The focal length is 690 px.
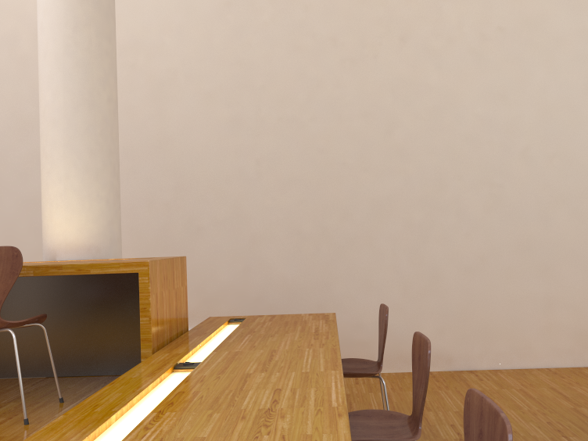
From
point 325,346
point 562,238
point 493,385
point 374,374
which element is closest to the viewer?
point 325,346

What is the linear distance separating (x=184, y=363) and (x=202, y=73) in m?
3.38

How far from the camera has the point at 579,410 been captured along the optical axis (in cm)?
402

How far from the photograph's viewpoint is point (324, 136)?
543 centimetres

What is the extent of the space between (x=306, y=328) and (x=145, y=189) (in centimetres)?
248

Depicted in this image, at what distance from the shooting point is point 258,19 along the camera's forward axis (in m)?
5.48

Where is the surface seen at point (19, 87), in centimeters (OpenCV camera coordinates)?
(-219, -107, 555)

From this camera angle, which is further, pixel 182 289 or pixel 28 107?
pixel 28 107

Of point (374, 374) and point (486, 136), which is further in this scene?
point (486, 136)

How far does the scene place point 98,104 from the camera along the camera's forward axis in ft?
12.5

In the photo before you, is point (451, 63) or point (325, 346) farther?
point (451, 63)

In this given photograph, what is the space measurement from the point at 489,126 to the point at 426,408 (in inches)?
91.3

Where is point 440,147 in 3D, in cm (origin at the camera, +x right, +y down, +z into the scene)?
(114, -57, 539)

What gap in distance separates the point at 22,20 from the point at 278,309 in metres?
3.09

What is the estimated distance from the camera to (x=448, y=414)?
405 cm

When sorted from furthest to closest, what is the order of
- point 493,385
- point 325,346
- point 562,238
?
point 562,238 > point 493,385 > point 325,346

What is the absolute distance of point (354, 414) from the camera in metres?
2.56

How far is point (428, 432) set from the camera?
3.70 metres

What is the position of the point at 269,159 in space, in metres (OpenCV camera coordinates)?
(-0.19, -0.48, 5.44)

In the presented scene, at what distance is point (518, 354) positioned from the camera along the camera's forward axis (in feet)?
17.4

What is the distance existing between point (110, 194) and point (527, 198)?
3.19 meters

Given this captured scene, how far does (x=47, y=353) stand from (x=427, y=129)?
323cm

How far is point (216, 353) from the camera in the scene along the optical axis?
277 cm
